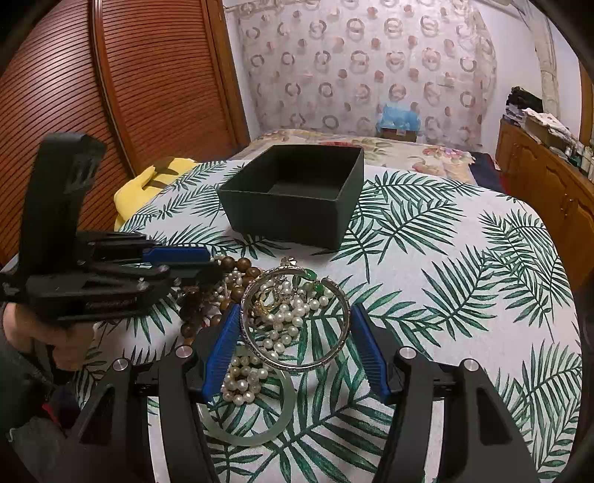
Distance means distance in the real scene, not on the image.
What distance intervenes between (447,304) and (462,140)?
208.8 cm

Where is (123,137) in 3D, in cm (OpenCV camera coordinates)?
(-69.5, -45.7, 63.9)

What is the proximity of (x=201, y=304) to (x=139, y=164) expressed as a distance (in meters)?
0.928

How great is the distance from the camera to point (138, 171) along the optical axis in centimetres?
76.5

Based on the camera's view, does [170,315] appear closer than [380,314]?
No

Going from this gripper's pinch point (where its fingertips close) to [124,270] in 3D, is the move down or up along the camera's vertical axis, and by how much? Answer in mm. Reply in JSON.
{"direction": "up", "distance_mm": 25}

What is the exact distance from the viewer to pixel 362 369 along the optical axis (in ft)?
0.440

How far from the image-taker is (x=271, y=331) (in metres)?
0.159

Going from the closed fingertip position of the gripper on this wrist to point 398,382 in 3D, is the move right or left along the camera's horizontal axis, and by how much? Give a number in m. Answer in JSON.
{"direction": "right", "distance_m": 0.034}

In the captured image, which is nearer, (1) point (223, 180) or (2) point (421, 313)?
(2) point (421, 313)

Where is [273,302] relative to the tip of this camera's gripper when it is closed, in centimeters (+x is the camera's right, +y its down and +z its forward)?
(-1.9, 0.5, 5.2)

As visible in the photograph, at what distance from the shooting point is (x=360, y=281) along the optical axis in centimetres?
18.7

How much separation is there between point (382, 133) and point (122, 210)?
71.19 inches

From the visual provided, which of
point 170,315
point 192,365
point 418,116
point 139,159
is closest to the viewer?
point 192,365

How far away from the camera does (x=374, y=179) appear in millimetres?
299

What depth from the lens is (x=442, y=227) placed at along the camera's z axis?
0.214 m

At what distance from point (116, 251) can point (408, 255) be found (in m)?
0.257

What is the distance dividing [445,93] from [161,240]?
2146 millimetres

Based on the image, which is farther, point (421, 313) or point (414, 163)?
point (414, 163)

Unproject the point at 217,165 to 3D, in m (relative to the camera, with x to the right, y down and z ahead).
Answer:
(-0.164, -0.178, 0.437)

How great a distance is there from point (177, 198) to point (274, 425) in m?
0.382

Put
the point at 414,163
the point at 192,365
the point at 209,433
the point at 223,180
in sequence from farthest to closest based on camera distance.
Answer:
the point at 414,163 > the point at 223,180 > the point at 209,433 > the point at 192,365

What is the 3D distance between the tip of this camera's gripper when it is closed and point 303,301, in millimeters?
43

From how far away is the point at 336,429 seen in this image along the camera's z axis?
10.8cm

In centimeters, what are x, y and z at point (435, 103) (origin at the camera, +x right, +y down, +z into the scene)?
(117.2, -123.6, 134.9)

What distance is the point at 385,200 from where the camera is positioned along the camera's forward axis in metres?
0.261

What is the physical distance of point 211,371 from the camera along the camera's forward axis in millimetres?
70
